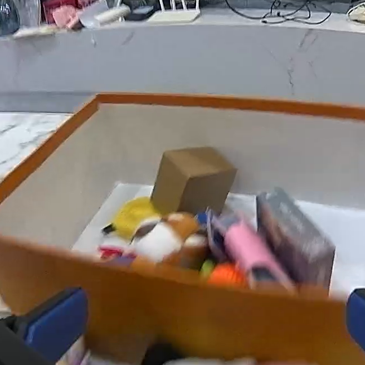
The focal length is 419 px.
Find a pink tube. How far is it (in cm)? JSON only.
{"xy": [253, 252], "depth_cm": 29.2}
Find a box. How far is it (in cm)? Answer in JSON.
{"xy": [169, 312], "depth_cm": 23.8}
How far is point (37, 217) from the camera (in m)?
0.339
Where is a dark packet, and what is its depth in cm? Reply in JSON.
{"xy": [294, 239], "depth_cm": 30.3}
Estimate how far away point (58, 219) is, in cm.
37.2
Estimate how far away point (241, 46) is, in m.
1.479
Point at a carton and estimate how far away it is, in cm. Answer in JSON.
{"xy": [194, 179], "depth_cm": 37.2}
